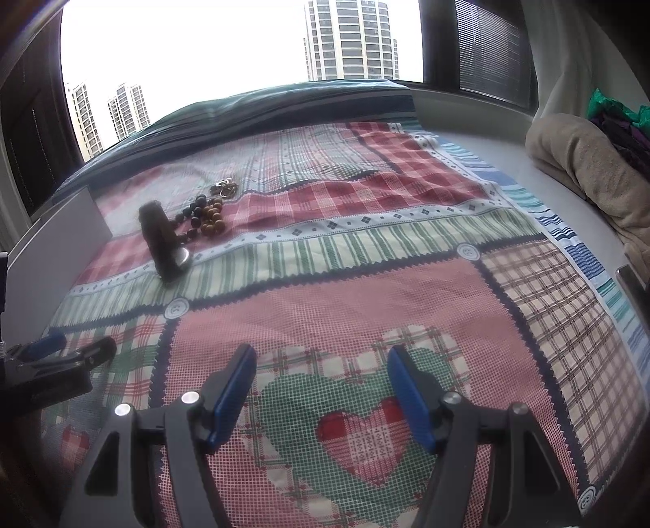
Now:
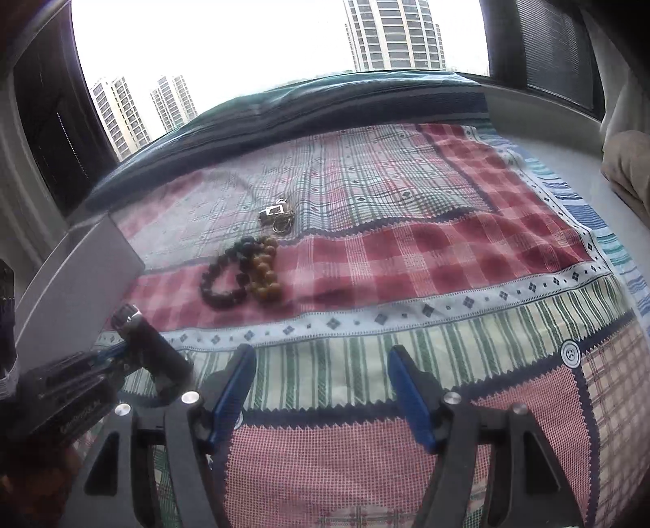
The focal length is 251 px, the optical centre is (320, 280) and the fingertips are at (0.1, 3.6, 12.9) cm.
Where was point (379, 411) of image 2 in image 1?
[293, 280]
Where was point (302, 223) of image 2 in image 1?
[243, 188]
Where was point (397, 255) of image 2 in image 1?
[312, 200]
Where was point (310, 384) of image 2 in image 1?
[242, 273]
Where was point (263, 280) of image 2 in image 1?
[211, 220]
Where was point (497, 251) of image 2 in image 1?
[395, 193]
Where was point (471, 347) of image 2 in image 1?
[368, 244]
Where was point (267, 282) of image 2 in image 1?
[214, 220]
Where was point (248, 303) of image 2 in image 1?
[199, 239]
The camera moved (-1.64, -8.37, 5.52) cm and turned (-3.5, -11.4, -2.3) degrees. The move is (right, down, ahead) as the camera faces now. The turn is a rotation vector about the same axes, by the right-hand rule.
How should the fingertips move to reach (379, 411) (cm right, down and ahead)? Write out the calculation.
Match in image 1: (293, 280)
Lens distortion: too large to triangulate
Depth ≈ 12.4 cm
Right of the camera ≈ 3.3 cm
Down from the camera ≈ 7.4 cm
Offset = (right, down, depth) − fingertips = (3.3, 7.4, 12.4) − (0.1, 3.6, 12.9) = (3.2, 3.8, -0.5) cm
Would closing now pinch that exact spot? no
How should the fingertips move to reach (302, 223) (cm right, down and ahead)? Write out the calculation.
Match in image 1: (243, 188)
Lens distortion: too large to triangulate
Depth ≈ 25.3 cm
Right of the camera ≈ -1.8 cm
Down from the camera ≈ -5.9 cm
Offset = (right, down, depth) − fingertips = (-1.8, -5.9, 25.3) − (0.1, 3.6, 12.9) = (-1.9, -9.5, 12.4) cm
Would closing now pinch that exact spot? no
